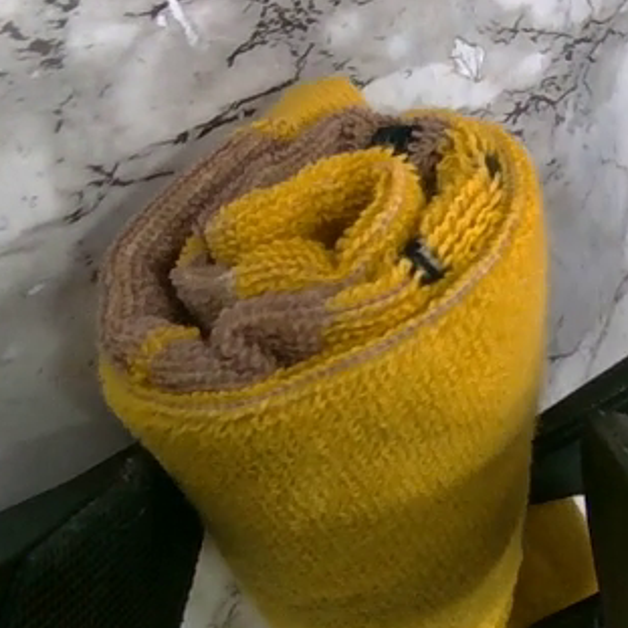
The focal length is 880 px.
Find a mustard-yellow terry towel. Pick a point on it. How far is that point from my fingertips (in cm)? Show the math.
Where the fingertips would meet: at (395, 431), depth ≈ 14.9 cm
Mustard-yellow terry towel: at (326, 275), depth ≈ 10.8 cm
Forward = object depth - fingertip depth = 10.8 - 14.9 = -4.1 cm
Right of the fingertips ≈ -0.6 cm
Down from the fingertips ≈ -2.4 cm
Total distance = √(forward² + right² + down²) = √((-4.1)² + (-0.6)² + (-2.4)²) = 4.8 cm
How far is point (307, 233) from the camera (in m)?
0.116
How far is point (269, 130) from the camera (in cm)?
13.2
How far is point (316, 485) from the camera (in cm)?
10.9
